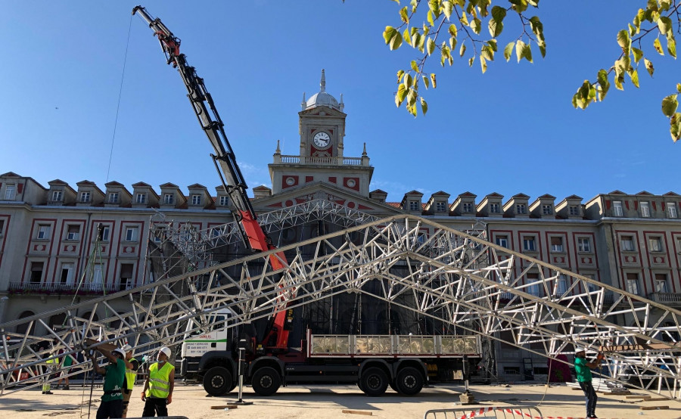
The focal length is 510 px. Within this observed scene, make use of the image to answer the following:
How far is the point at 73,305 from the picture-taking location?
38.1ft

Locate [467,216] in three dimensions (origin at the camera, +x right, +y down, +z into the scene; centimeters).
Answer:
(1100, 62, 4409)

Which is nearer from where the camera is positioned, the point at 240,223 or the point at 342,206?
the point at 240,223

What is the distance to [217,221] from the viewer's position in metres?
41.9

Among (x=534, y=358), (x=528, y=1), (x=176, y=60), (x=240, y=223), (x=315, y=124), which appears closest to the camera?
(x=528, y=1)

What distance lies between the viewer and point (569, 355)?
1441 inches

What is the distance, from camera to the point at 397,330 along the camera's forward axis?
31.2 meters

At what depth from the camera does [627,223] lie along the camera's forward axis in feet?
141

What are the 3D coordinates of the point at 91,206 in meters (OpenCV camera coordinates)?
(-20.75, -0.28, 42.66)

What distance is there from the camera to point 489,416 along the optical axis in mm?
9656

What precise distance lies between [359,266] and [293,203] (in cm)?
2658

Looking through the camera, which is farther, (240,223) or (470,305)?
(240,223)

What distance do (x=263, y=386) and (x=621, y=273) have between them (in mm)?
33854

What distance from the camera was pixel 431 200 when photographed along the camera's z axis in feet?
150

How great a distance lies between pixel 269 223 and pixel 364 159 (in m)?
14.2

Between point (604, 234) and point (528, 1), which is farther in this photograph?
point (604, 234)

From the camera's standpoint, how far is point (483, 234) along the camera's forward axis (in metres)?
29.4

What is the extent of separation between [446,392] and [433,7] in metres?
18.7

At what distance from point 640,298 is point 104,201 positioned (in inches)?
1623

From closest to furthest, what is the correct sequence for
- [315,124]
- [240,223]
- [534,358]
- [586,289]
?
[586,289] < [240,223] < [534,358] < [315,124]

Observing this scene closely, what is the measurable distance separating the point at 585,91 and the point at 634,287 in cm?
4203

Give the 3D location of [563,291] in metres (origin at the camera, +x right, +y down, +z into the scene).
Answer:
(18.40, 6.78, 42.19)

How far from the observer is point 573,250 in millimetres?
42844
